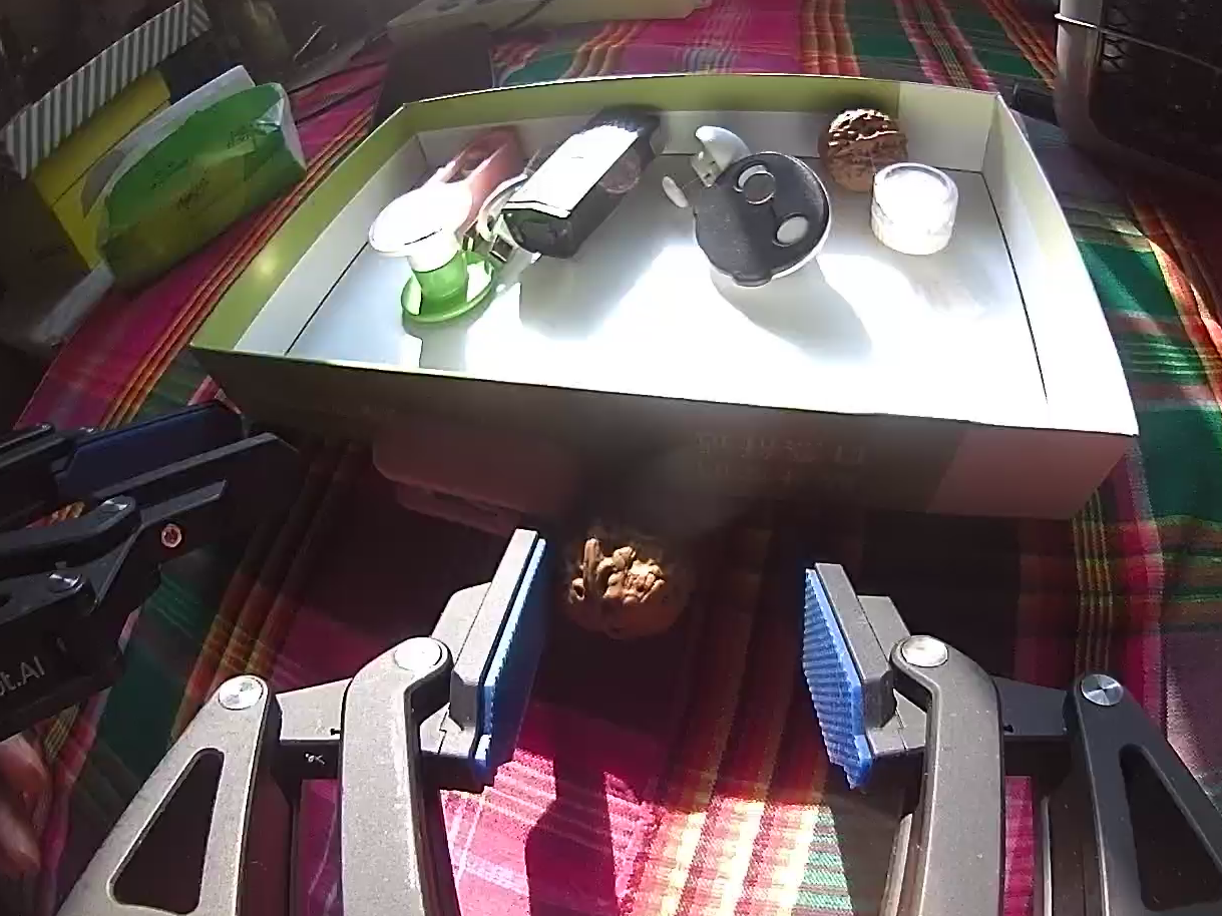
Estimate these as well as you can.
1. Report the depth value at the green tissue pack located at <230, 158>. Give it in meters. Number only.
0.248
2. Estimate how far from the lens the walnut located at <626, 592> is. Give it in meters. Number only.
0.105
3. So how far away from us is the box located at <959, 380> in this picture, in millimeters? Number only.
148
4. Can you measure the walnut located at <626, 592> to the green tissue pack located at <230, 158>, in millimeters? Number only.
303
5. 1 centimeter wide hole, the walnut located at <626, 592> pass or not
nope
